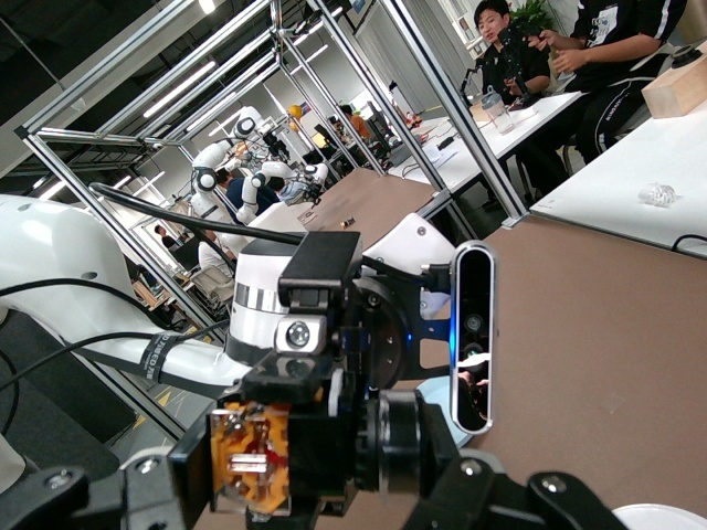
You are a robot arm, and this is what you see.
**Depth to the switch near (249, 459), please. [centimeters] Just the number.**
12.6

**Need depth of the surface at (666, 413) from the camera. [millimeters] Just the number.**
535

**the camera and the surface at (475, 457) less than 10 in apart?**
yes

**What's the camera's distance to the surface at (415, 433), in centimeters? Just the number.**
12.7

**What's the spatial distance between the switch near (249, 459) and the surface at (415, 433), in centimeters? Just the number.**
5.0

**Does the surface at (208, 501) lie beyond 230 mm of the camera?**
no

